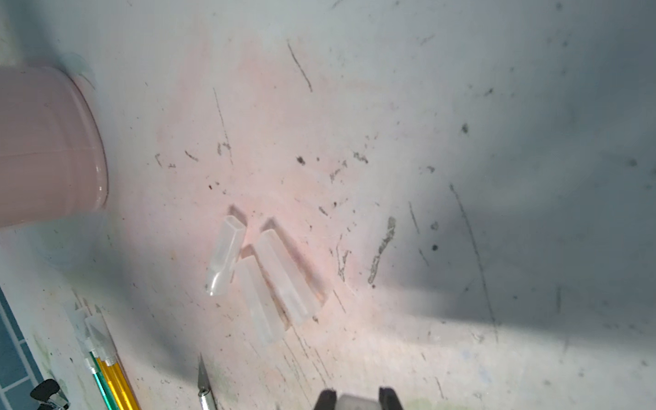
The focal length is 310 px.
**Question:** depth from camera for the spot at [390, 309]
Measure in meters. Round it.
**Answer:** It's about 0.12 meters away.

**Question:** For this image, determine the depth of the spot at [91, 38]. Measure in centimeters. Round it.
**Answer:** Depth: 19 centimeters.

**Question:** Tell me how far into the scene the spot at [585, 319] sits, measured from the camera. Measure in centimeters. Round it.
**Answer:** Depth: 8 centimeters.

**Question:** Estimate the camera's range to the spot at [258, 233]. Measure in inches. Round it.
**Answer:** 6 inches from the camera.

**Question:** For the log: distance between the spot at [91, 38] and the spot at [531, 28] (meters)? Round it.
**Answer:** It's about 0.22 meters.

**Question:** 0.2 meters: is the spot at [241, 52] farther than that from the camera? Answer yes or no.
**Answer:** No

